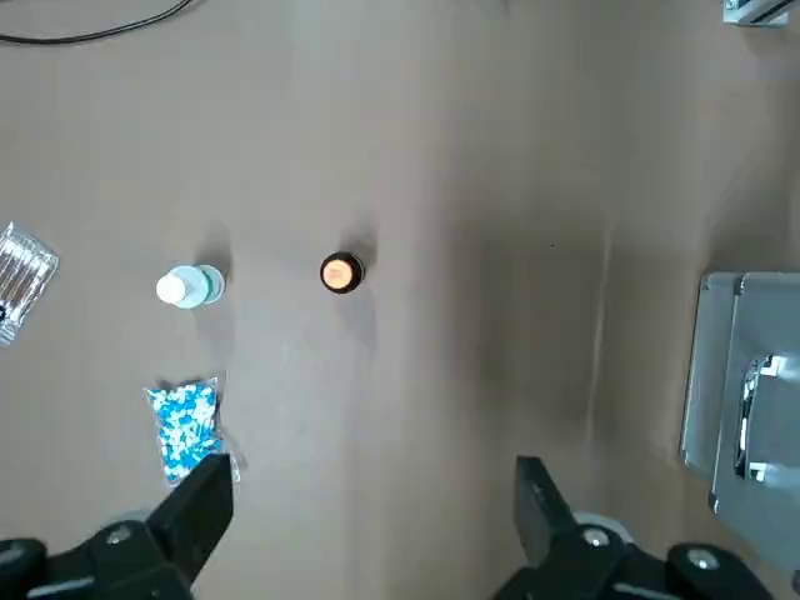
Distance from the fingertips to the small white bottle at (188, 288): 410 millimeters.
